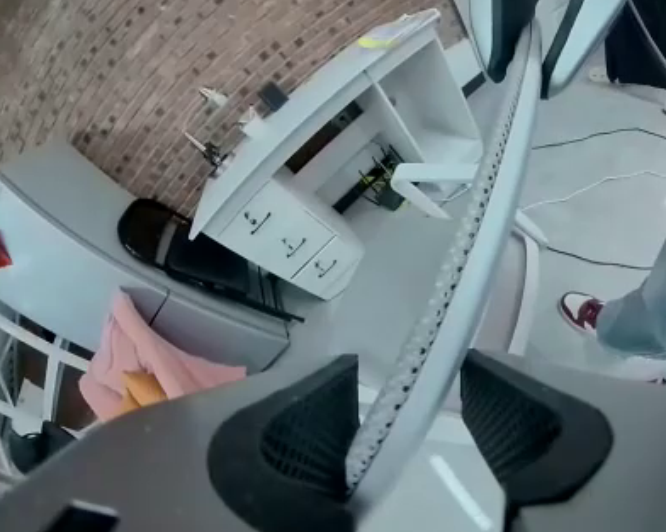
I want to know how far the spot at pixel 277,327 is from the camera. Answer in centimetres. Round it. 145
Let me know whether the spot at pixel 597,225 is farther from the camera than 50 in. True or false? false
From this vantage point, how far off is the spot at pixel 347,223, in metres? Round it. 1.60
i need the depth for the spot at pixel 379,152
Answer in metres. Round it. 1.47
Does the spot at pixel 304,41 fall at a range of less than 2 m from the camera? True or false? true
